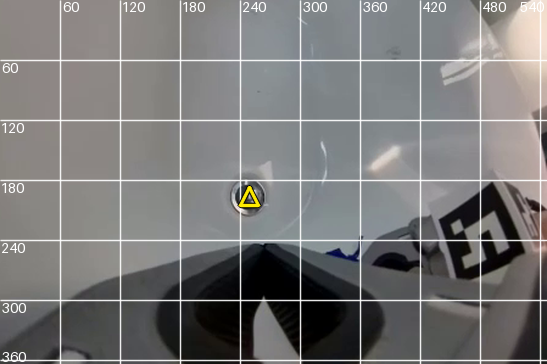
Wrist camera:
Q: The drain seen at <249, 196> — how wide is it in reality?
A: 6.6 cm
